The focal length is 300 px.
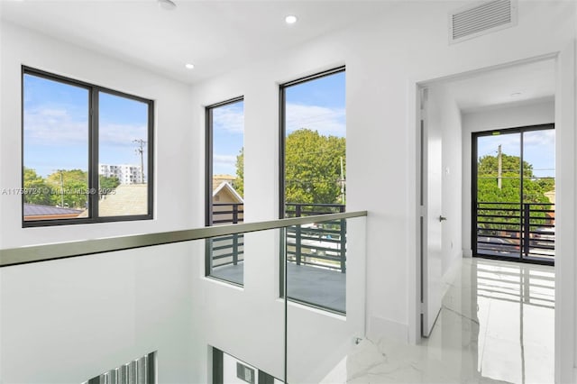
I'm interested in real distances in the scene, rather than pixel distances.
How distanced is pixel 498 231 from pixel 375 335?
4.03 meters

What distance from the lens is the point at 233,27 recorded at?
9.24 ft

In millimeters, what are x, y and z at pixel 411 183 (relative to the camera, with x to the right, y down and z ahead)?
(967, -67, 2328)

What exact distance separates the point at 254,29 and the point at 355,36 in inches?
37.7

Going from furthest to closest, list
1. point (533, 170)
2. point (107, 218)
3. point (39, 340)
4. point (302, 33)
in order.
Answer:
point (533, 170), point (107, 218), point (302, 33), point (39, 340)

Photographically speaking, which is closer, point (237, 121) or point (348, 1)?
point (348, 1)

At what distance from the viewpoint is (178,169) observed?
4.18 metres

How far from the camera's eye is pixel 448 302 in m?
3.11

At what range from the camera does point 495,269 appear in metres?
4.45

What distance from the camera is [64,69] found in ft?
10.2

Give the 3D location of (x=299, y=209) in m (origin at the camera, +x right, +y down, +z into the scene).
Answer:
(0.13, 0.20, 3.32)

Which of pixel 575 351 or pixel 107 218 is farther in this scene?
pixel 107 218

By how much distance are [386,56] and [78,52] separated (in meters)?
3.18

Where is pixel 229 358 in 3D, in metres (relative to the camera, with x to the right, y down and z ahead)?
(-0.30, 0.83, 1.48)

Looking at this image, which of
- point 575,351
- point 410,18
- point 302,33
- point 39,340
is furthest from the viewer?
point 302,33

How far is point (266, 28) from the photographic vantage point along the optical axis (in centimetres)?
282

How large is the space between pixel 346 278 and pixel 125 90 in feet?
11.0

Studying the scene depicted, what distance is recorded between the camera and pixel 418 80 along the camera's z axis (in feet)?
7.55

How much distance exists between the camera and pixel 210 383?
1376 mm

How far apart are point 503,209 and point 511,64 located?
4028mm

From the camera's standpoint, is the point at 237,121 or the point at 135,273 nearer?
the point at 135,273

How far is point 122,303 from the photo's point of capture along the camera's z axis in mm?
1061

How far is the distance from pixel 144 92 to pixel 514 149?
5.82 metres
